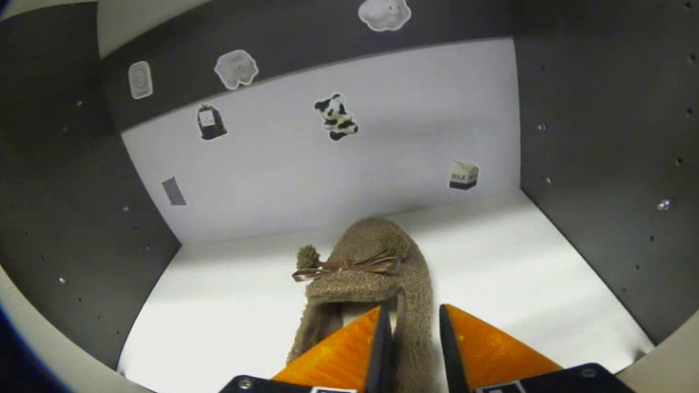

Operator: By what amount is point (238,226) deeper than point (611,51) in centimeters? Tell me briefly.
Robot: Roughly 29.8 cm farther from the camera.
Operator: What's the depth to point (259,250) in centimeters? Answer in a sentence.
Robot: I'd say 39.4 cm.
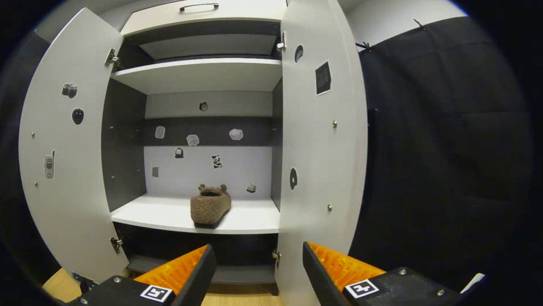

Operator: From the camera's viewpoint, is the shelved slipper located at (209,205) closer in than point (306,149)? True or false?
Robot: false
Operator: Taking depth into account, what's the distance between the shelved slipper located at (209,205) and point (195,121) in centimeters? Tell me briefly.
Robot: Close to 40.3 cm.
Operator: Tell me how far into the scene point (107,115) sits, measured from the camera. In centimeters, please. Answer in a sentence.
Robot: The depth is 36.1 cm.
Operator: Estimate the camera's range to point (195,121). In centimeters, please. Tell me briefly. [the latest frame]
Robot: Roughly 66.2 cm from the viewpoint.
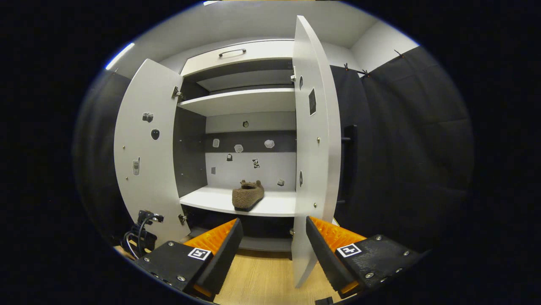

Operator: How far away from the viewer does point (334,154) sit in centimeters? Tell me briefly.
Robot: Looks like 14.2 cm.
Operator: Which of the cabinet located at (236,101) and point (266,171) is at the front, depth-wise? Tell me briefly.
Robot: The cabinet located at (236,101), I think.
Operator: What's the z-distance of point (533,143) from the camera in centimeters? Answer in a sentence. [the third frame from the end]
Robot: I'd estimate 28.5 cm.
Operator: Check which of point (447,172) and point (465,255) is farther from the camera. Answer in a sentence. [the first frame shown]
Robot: Point (447,172) lies farther out.
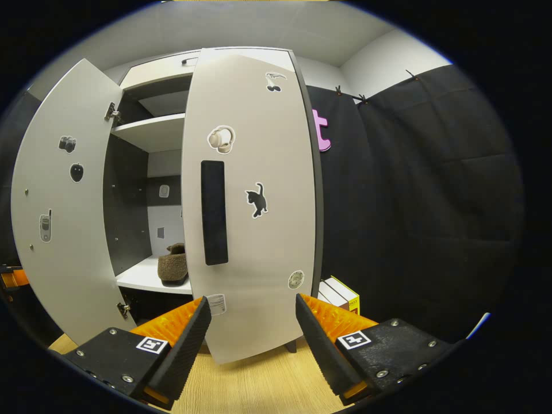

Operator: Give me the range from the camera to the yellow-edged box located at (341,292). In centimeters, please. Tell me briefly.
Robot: About 45.2 cm.
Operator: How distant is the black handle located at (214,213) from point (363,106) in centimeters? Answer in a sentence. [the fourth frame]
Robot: My estimate is 130.4 cm.
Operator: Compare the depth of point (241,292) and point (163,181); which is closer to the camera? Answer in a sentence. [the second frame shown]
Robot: That would be point (241,292).
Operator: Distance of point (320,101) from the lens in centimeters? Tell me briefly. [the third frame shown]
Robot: 15.9 cm or so.
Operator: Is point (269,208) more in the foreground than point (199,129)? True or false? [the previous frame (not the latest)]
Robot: true
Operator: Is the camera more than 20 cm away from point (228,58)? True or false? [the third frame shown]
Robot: true
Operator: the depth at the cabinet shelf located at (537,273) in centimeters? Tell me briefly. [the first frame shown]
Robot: Roughly 24.3 cm from the viewpoint.
